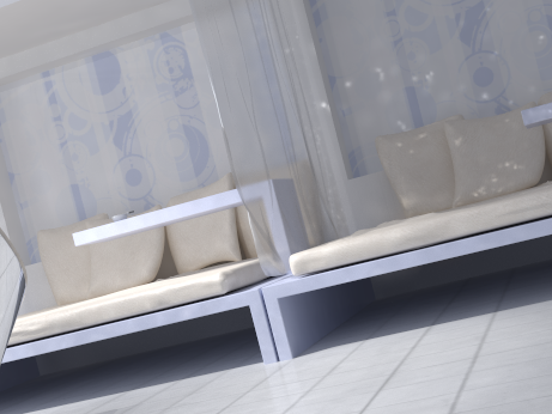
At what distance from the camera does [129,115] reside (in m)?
6.67

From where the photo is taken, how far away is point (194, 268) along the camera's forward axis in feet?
20.4

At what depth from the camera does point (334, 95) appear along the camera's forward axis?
20.8ft

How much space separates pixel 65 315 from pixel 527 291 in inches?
76.6

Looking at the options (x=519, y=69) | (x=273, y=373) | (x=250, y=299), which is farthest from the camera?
(x=519, y=69)

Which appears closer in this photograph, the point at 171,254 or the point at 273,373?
the point at 273,373

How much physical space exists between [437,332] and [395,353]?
361 millimetres

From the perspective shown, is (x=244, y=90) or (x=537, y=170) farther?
(x=537, y=170)

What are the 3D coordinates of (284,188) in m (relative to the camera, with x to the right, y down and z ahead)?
(0.04, -0.08, 4.96)

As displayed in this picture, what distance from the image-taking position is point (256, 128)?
4.73 metres

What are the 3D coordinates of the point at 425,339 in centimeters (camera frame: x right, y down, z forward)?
(53, 47, 376)

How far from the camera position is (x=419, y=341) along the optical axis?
373 cm

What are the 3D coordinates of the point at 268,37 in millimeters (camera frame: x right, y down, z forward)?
(-40, -854, 5449)

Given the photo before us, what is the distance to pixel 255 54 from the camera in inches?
195

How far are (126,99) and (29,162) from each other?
0.79m

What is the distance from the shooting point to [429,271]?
603 centimetres

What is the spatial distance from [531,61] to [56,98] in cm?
291

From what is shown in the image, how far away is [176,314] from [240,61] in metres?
1.21

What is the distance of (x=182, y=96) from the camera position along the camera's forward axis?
21.6ft

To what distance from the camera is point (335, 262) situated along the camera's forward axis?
13.5 feet

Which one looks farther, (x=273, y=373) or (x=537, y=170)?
(x=537, y=170)

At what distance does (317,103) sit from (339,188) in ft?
1.65

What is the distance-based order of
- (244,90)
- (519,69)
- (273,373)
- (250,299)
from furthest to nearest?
(519,69) → (244,90) → (250,299) → (273,373)
